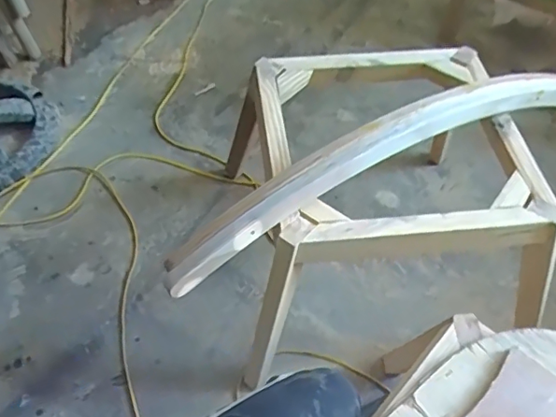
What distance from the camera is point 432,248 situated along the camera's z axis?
864mm

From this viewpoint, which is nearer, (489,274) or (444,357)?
(444,357)

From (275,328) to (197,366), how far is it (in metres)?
0.25

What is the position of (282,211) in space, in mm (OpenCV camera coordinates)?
(7, 5, 815)

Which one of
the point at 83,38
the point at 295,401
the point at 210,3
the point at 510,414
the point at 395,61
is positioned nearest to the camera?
the point at 295,401

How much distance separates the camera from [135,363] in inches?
42.19

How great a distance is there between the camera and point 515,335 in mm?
696

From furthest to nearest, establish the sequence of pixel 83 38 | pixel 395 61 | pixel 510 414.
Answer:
1. pixel 83 38
2. pixel 395 61
3. pixel 510 414

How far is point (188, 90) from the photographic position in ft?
5.50

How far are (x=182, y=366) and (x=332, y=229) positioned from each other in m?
0.46

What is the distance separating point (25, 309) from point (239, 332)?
1.542 feet

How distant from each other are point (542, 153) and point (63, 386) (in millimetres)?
1280

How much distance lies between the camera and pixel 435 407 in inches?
25.12

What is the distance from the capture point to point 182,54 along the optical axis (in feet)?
5.98

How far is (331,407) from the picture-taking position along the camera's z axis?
0.51 meters

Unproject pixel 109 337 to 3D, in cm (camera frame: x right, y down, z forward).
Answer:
(-35.2, 27.1, 110.6)

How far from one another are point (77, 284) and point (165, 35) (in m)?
1.12

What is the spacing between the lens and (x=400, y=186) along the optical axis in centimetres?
141.2

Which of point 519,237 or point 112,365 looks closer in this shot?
point 519,237

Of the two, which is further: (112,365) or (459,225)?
(112,365)

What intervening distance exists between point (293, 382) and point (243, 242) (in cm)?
30.4

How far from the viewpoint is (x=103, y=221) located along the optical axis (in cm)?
126.6

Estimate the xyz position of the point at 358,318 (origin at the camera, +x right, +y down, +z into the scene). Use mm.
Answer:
(179, 245, 1187)
